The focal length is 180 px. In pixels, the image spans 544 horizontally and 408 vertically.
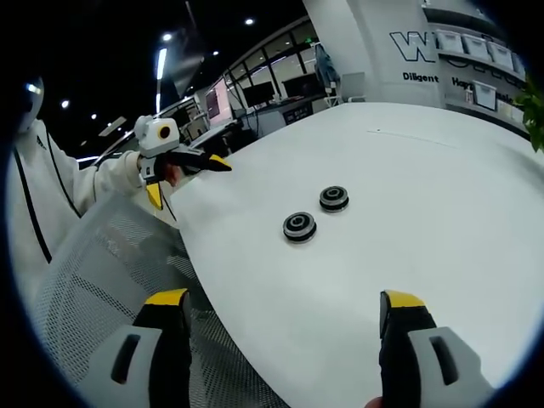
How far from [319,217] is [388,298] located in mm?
176

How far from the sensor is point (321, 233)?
0.230 meters

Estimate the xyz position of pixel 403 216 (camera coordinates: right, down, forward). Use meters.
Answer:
(0.164, 0.010, 0.199)

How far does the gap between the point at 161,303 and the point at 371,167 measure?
1.201 ft

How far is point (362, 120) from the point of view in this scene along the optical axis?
1.921ft

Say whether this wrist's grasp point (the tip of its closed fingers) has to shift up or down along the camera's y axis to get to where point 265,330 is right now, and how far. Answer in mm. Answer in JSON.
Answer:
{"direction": "down", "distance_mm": 59}

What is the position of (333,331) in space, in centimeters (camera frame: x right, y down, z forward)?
(4.8, 10.9, 13.0)

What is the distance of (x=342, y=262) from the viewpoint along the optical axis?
0.609 ft

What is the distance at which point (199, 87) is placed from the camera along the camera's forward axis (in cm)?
421.7

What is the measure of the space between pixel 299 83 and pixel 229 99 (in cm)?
280.5

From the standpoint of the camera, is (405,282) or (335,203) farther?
(335,203)

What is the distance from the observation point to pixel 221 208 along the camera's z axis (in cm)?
37.1

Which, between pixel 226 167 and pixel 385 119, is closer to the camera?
pixel 226 167

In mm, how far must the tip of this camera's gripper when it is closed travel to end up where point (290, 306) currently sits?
54

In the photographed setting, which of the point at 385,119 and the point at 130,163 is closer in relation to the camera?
the point at 130,163

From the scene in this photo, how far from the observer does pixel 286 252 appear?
0.734 feet

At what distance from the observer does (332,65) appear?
1.791 metres

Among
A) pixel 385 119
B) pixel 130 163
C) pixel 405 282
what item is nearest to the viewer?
pixel 405 282

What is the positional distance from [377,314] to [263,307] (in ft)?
0.383

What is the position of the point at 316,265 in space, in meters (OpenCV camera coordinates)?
(0.042, 0.064, 0.194)

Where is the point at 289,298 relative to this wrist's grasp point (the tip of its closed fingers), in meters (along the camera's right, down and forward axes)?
(0.006, 0.032, 0.046)

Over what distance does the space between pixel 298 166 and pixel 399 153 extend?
0.238 m

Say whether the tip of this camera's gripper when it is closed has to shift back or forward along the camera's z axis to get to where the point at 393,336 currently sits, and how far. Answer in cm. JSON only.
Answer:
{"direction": "back", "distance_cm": 7.0}

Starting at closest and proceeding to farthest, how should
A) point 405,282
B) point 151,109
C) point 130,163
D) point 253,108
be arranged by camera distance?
point 405,282
point 130,163
point 253,108
point 151,109

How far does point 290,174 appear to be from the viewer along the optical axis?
0.390m

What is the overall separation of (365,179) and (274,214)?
168 mm

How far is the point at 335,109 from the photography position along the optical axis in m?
0.890
